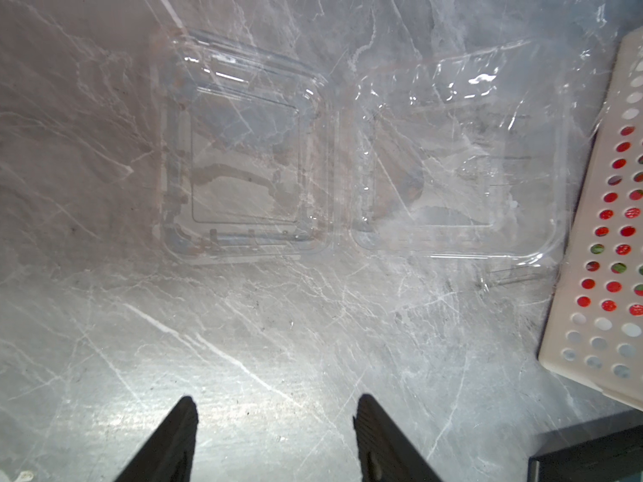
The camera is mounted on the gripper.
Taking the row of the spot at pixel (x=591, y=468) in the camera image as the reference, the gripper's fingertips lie above it.
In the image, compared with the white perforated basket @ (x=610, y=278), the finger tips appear lower.
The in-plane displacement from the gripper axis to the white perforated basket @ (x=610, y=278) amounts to 26.7 cm to the right and 3.5 cm down.
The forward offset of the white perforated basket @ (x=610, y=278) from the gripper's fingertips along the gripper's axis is 13.3 cm.
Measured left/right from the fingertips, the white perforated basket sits 26.7 cm to the right.
